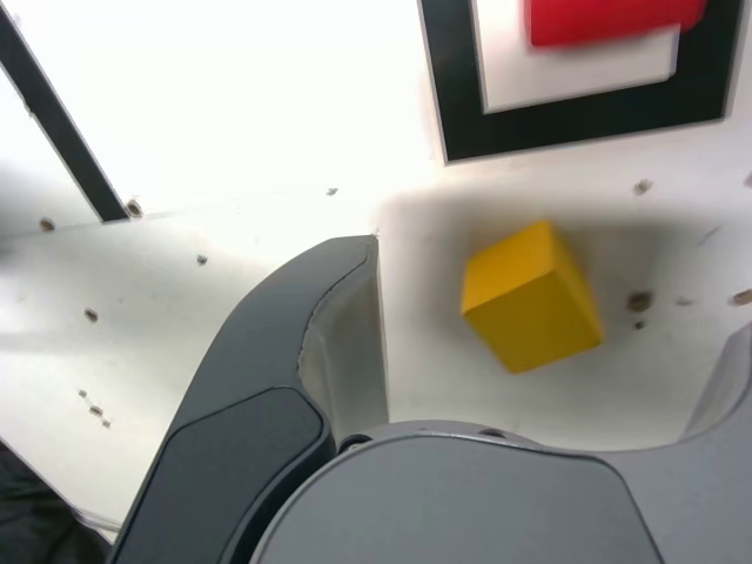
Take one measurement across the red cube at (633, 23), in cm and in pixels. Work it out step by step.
Real size ≈ 4.1 cm
Edge pixels: (525, 23), (695, 23)
Size in the image = 695 - 525 = 170 px
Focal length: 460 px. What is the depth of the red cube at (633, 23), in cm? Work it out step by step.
Depth = focal length × real size / size in the image = 460 × 4.1 / 170 = 11.1 cm
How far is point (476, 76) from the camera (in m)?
0.166
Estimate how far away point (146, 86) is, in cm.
19.7
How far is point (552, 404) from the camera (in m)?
0.253
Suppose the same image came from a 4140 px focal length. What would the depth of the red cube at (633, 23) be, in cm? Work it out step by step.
Depth = focal length × real size / size in the image = 4140 × 4.1 / 170 = 99.8 cm
